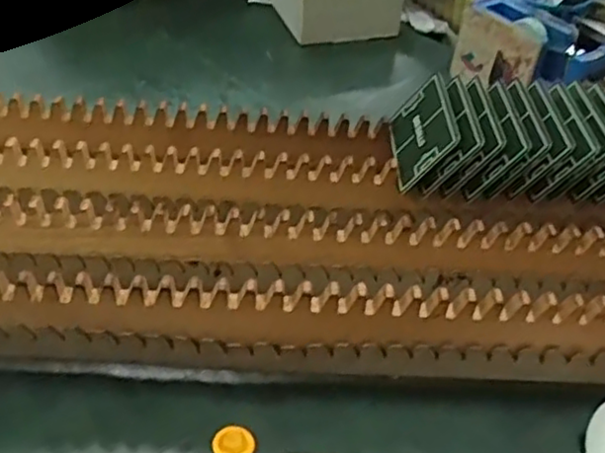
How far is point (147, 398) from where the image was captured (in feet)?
1.244

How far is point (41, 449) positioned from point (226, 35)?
1.584 ft

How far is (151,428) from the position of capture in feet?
1.188

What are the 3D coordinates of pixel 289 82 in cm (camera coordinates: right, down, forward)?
(-1.3, -14.0, 65.5)

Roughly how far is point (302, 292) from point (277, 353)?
0.044 m

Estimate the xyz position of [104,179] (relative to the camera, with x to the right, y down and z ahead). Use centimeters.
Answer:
(-12.5, -3.0, 43.0)

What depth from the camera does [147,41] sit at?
680 millimetres

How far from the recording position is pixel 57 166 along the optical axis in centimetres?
42.5

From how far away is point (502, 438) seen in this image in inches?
14.87

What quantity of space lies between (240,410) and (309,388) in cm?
4.2

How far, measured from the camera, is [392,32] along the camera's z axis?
71.5cm

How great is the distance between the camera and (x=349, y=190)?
1.433 ft

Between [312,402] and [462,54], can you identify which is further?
[462,54]

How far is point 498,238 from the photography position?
1.298ft

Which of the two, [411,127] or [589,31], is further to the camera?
[589,31]

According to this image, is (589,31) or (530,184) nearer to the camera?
(530,184)

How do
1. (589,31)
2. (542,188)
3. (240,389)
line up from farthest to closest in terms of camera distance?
(589,31) → (542,188) → (240,389)

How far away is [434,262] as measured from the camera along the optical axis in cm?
40.3

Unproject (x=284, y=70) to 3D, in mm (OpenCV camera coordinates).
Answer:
(-18, -154, 668)

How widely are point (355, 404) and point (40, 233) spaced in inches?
8.00

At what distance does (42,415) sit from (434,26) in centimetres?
58.0

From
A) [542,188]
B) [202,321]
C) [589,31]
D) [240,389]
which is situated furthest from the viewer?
[589,31]
